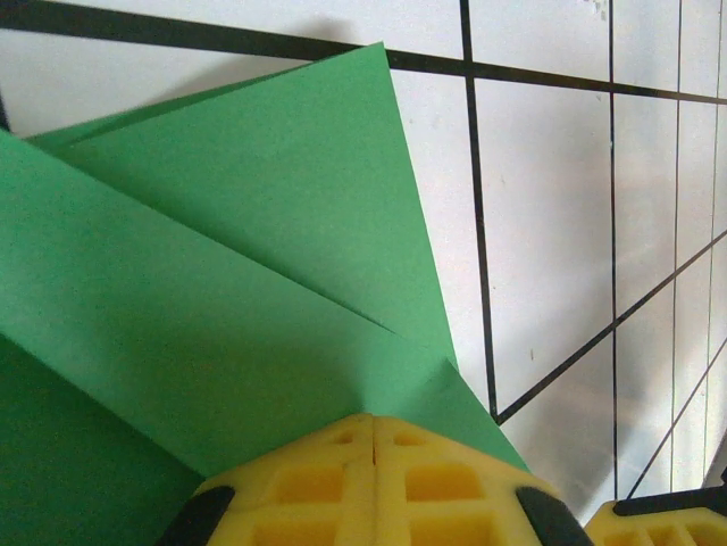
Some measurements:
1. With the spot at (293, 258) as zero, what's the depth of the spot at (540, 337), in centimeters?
The spot at (540, 337) is farther by 7.2cm.
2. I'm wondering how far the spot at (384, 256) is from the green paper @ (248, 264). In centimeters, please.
I get 3.2cm.
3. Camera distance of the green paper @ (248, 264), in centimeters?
Its depth is about 7.2cm.
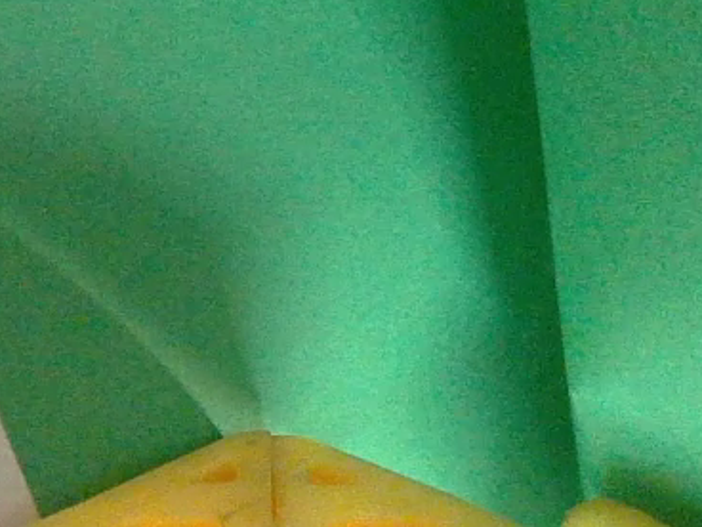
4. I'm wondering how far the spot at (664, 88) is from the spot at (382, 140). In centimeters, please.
I get 3.1cm.
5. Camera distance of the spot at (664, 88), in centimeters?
Its depth is about 8.2cm.
